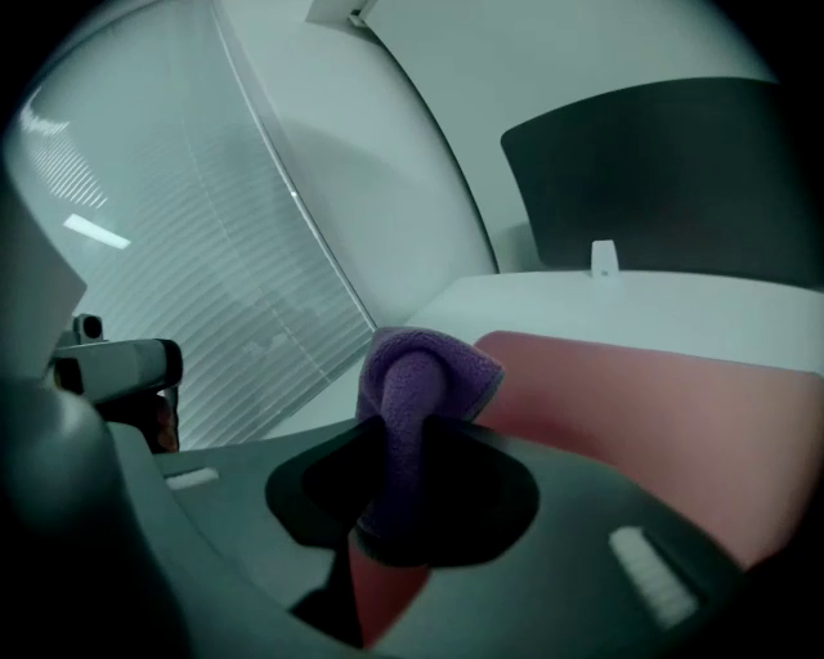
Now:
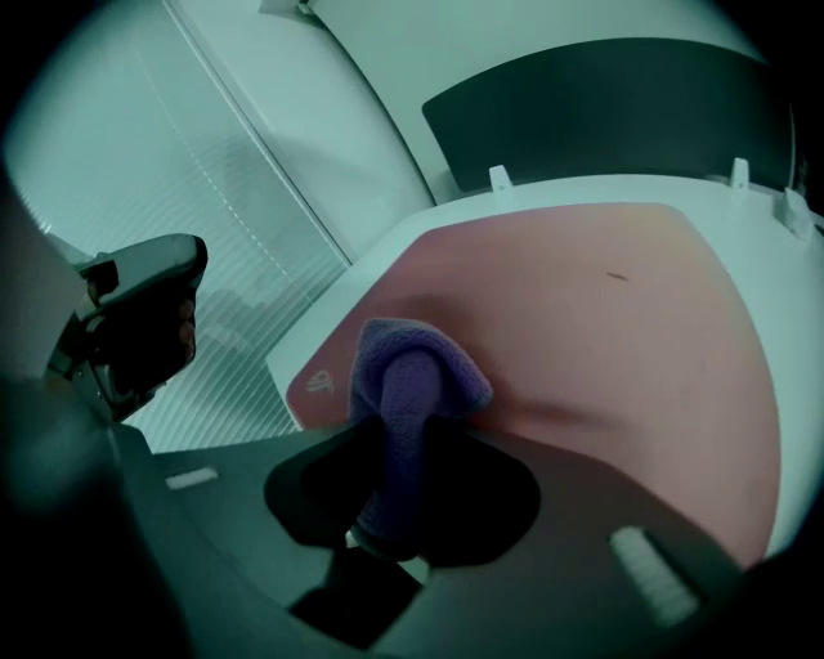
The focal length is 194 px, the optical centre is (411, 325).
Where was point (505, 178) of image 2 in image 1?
[612, 259]
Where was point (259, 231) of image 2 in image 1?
[264, 285]
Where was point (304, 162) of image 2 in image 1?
[332, 198]
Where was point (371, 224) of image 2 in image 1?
[413, 287]
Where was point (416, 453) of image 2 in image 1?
on the gripper
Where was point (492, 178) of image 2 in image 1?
[594, 256]
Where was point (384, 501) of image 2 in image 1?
on the gripper
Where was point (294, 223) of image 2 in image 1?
[311, 278]
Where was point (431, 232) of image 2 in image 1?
[501, 341]
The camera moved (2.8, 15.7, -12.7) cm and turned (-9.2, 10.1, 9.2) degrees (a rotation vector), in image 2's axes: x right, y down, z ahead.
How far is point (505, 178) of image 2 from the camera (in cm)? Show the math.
Match in image 1: (612, 259)
Lens distortion: too large to triangulate
Depth by eye ≈ 35.0 cm
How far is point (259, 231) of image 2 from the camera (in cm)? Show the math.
Match in image 1: (264, 285)
Lens distortion: too large to triangulate
Depth by eye ≈ 37.3 cm
